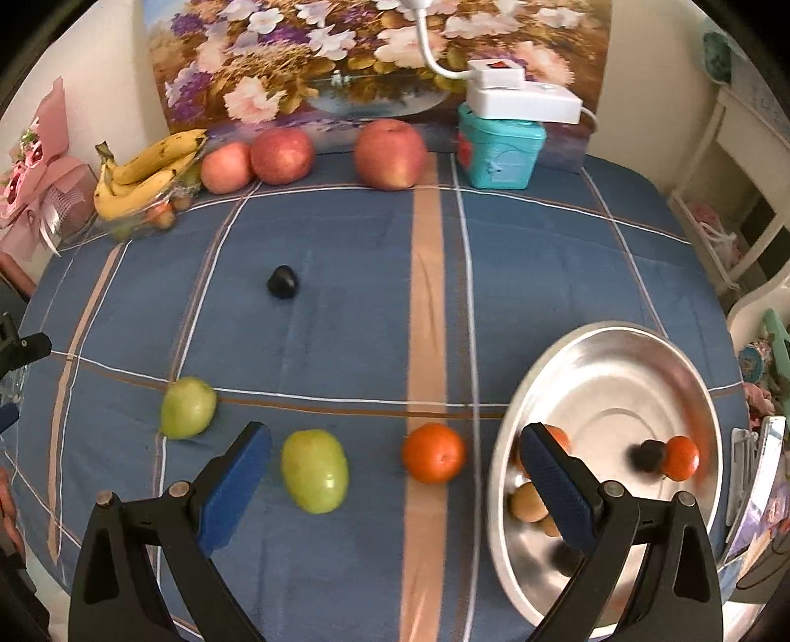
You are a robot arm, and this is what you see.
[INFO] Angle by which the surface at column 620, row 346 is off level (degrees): 57°
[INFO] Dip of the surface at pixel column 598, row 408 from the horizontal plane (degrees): 5°
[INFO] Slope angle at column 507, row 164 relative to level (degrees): 90°
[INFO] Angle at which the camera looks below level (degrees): 62°
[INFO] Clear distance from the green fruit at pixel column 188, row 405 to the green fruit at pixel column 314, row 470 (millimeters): 68 millimetres
